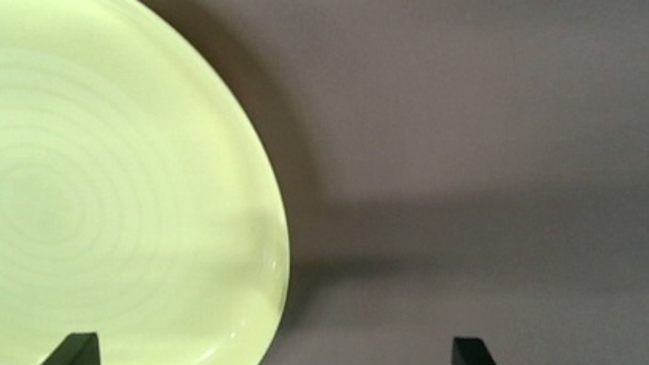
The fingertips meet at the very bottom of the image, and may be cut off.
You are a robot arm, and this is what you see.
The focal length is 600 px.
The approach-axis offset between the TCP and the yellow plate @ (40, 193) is 43 mm.
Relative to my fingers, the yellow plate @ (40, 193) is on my left.
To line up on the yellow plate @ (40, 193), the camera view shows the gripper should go up.
